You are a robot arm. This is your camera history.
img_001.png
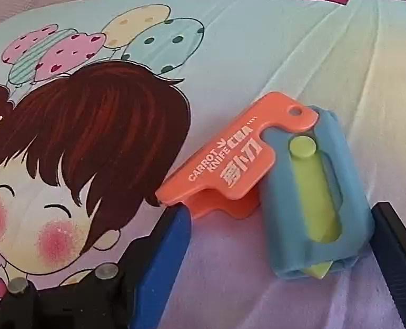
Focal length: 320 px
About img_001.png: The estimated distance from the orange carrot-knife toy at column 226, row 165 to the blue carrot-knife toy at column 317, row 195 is 3.5 centimeters.
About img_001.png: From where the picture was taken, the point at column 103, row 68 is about 20.9 centimeters away.
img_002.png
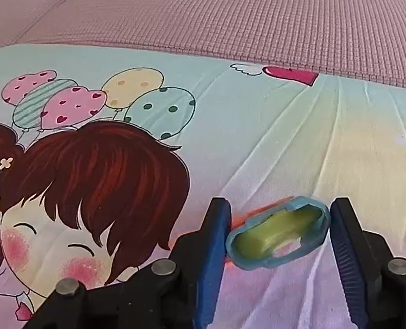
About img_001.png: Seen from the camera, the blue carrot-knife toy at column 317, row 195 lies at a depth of 11.1 centimeters.
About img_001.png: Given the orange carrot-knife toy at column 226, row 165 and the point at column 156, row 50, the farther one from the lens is the point at column 156, row 50.
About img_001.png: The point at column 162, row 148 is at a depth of 15.8 centimeters.
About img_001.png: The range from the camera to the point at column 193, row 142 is 15.5 centimeters.
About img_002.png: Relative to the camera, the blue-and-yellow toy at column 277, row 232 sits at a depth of 10.5 centimeters.
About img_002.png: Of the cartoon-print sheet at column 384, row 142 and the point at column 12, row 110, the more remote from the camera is the point at column 12, row 110.
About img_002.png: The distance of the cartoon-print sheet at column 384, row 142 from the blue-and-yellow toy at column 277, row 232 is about 16.3 centimeters.
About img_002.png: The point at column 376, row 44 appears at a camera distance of 32.3 centimeters.
